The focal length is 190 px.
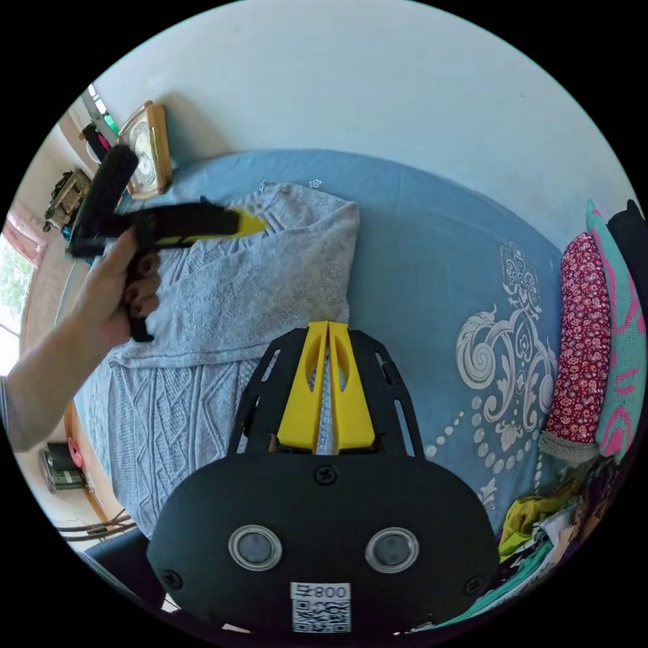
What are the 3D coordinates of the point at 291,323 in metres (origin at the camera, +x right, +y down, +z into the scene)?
(-0.046, -0.007, 0.245)

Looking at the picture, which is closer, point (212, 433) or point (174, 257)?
point (212, 433)

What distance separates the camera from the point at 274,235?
0.282 meters

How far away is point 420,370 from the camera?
0.236m

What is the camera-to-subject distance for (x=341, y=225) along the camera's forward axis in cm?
26.0

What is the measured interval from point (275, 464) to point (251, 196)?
472 millimetres

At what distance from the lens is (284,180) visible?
0.347 metres

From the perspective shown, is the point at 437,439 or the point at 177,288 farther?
the point at 177,288

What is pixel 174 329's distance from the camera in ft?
0.890

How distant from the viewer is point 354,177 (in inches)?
12.78

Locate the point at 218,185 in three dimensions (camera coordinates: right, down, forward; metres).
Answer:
(-0.303, -0.402, 0.388)

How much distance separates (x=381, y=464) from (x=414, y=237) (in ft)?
1.086

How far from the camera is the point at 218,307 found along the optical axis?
269 mm

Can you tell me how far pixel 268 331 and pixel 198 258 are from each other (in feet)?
0.759

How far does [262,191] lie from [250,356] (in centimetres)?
34.2

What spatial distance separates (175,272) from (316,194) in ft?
1.073

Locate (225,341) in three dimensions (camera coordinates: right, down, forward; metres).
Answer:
(-0.149, 0.019, 0.256)

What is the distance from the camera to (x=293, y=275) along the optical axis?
258mm

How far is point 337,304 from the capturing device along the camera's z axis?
242 mm

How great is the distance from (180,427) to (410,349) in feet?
1.287
